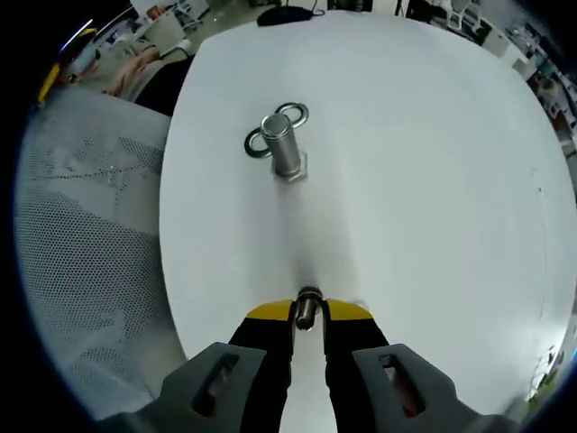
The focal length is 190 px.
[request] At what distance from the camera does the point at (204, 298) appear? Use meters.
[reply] approx. 0.148 meters
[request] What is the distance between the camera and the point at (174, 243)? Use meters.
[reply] approx. 0.161 meters
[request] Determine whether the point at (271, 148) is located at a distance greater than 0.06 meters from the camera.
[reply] yes
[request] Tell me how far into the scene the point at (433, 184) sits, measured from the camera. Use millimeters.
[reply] approx. 145 millimeters
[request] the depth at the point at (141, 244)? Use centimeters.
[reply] approx. 17.7 centimeters
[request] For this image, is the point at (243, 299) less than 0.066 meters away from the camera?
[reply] no
